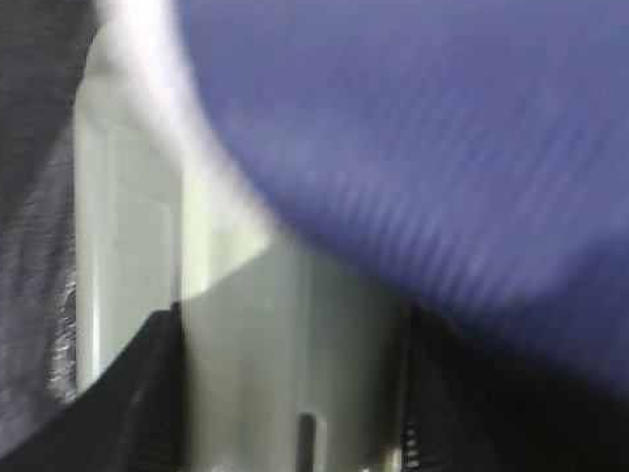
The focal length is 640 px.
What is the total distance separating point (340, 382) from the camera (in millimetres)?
91

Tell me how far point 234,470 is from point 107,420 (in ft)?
0.08

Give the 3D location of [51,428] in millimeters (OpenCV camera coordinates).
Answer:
(-31, 23, 76)

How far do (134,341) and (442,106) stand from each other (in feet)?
0.20

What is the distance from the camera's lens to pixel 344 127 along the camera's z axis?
0.244 feet

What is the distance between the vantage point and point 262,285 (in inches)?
3.50

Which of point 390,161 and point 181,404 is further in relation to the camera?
point 181,404

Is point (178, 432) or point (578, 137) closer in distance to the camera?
point (578, 137)

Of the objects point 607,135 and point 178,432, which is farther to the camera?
point 178,432

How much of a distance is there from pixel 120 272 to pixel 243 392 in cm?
4.6

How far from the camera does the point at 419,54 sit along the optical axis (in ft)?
0.23

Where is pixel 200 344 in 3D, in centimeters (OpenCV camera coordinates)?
(-1.7, 1.7, 9.9)

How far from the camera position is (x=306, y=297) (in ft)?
0.28

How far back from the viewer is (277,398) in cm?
8.9

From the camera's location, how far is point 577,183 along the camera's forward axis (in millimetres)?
65

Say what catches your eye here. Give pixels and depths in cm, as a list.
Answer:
- pale green lunch box (284, 404): 8.9 cm

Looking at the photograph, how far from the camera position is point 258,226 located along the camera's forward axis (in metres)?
0.09

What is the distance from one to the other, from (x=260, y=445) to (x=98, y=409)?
0.02 m
